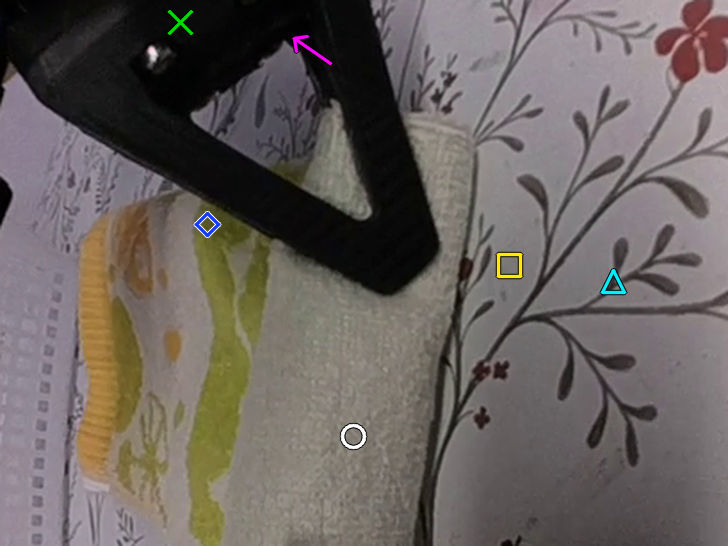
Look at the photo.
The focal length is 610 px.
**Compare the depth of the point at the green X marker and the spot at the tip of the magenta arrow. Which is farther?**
the spot at the tip of the magenta arrow

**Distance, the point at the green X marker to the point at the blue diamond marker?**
~8.6 cm

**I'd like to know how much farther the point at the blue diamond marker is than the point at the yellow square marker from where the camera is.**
~5.3 cm

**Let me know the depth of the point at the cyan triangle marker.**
~10.4 cm

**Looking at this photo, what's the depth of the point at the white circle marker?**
~11.0 cm

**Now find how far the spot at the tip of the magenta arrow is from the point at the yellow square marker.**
~7.0 cm

